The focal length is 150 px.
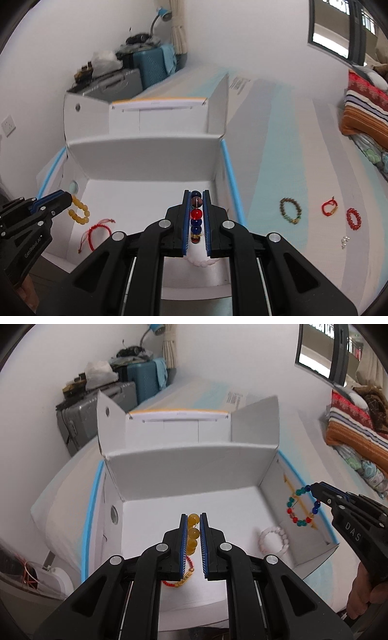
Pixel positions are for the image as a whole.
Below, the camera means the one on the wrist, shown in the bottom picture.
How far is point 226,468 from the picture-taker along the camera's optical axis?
0.285 m

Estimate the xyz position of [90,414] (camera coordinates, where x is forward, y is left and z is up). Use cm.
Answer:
(48.4, 44.8, 30.0)

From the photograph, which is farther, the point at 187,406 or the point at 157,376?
the point at 157,376

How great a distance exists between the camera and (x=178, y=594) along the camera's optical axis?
188 mm

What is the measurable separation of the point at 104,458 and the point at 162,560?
0.657 ft

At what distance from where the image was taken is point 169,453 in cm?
23.4

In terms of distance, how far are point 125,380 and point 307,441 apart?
1150 mm

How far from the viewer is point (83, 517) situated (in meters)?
0.246

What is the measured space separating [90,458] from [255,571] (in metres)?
0.446

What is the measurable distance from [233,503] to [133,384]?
2.771 feet

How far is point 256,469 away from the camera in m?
0.305

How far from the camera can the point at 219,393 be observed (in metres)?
0.890

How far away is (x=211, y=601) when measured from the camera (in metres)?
0.183

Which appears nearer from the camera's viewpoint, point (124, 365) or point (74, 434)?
point (74, 434)

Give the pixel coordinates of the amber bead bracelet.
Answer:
(193, 533)

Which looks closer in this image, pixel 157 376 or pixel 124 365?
pixel 124 365

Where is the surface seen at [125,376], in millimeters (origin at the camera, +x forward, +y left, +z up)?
(678, 422, 671)

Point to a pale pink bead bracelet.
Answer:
(274,540)

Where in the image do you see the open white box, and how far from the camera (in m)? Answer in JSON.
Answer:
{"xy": [194, 465], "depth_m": 0.263}

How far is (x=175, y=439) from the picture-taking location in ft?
1.458
